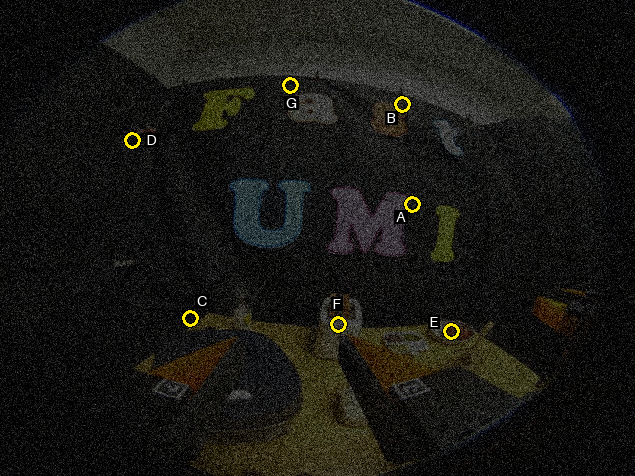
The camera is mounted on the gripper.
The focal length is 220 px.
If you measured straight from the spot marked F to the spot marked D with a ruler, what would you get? 120.5 centimeters
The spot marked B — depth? 82.9 centimeters
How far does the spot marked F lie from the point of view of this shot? 52.2 centimeters
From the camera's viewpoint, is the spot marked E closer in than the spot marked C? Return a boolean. true
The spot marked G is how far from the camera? 81.4 centimeters
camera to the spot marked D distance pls 58.5 centimeters
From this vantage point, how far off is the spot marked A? 81.8 centimeters
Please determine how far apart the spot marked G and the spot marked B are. 58.5 centimeters
